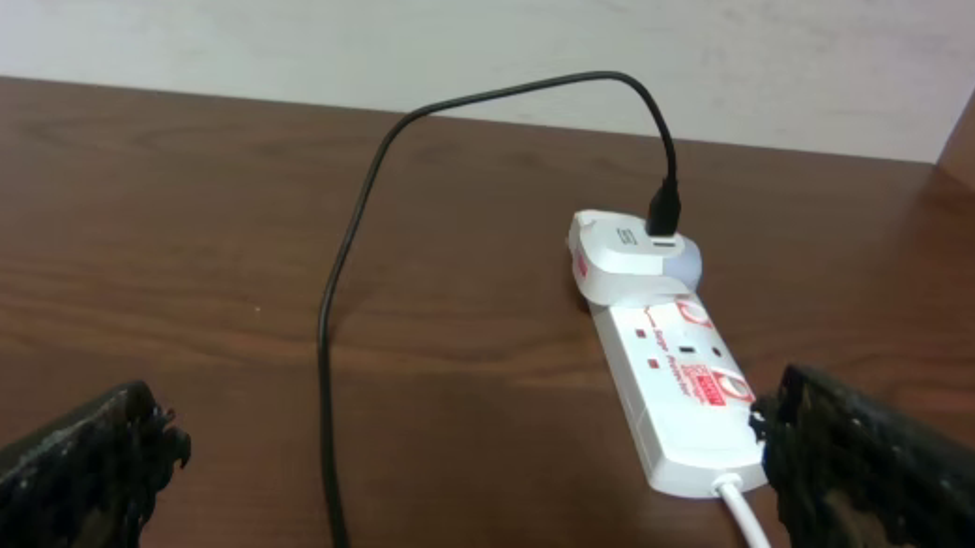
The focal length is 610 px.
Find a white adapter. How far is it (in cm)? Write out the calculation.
Position in the image: (683, 388)
Edges: (620, 215), (720, 492)
Span in pixels = sqrt((720 - 620)**2 + (492 - 215)**2) = 294 px
Real span ~ 15.4 cm
Distance from the camera = focal length * real span / span in pixels = 610 * 15.4 / 294 = 32.0 cm
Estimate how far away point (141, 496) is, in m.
0.084
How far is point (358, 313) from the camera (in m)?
0.358
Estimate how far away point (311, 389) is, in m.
0.307
